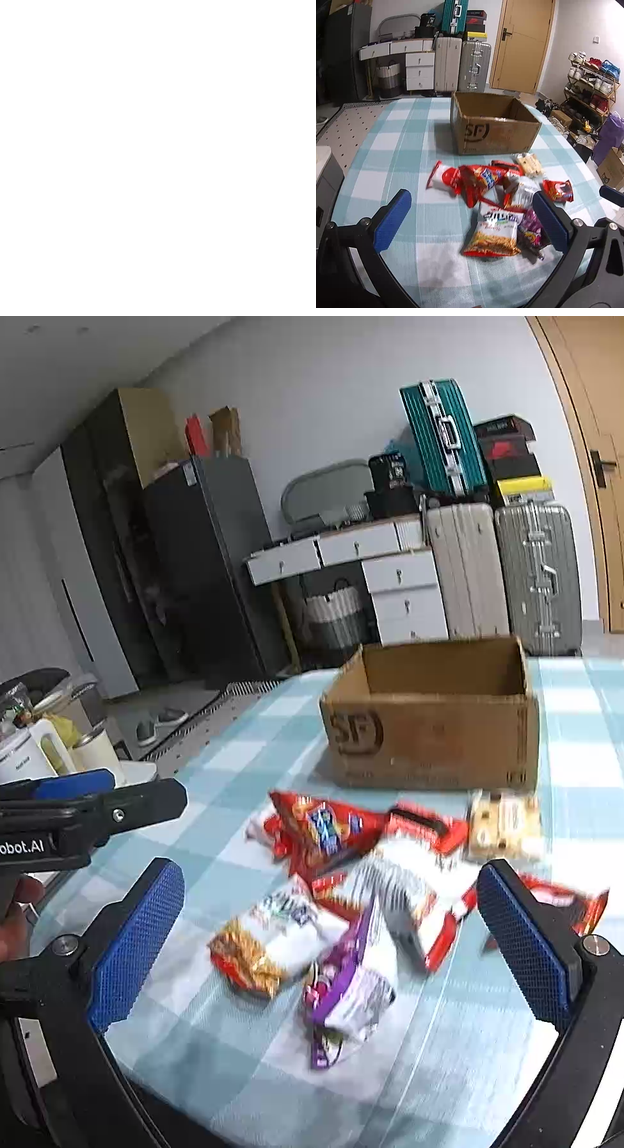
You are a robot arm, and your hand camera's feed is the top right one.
Query: Camera-to-plain brown cardboard box located at (495,132) range? Measure in millimeters. No need to be exact.
Result: The depth at the plain brown cardboard box located at (495,132) is 383 millimeters.
Query: Report the depth value at the teal-and-white checked cloth table located at (400,132). Measure in millimeters. No need to be exact.
Result: The depth at the teal-and-white checked cloth table located at (400,132) is 465 millimeters.
Query: From the camera's viewpoint, is the spot at pixel (466,132) closer in than the spot at pixel (574,112)?
Result: Yes
